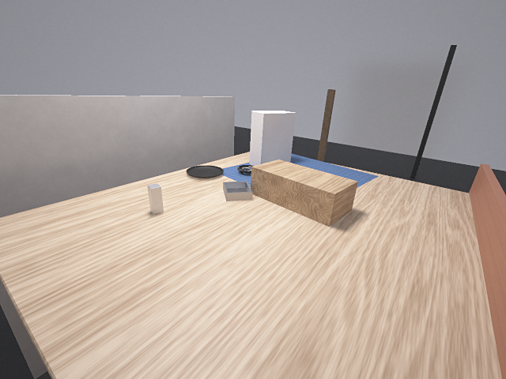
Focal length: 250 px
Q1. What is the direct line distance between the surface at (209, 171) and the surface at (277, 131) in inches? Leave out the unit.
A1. 11.8

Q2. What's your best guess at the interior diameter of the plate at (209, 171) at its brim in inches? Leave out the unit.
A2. 4.9

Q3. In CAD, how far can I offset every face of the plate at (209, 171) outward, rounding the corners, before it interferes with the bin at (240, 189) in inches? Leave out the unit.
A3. 3.5

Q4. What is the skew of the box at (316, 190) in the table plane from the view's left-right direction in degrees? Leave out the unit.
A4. 44

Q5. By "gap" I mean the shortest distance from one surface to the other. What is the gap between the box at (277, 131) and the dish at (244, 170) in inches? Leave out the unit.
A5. 1.2

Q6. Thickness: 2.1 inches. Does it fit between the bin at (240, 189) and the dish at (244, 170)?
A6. Yes.

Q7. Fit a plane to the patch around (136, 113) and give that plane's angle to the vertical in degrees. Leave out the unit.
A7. 0

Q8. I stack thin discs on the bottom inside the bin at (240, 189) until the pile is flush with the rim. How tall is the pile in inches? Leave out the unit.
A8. 0.8

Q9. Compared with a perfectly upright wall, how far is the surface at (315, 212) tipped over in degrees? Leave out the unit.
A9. 0

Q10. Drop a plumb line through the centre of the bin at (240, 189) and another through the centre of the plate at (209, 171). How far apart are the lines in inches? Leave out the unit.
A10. 8.2

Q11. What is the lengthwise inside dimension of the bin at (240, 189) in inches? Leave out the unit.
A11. 3.1

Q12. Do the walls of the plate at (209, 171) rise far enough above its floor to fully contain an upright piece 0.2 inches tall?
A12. Yes.

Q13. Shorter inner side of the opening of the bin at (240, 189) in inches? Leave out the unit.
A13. 2.6

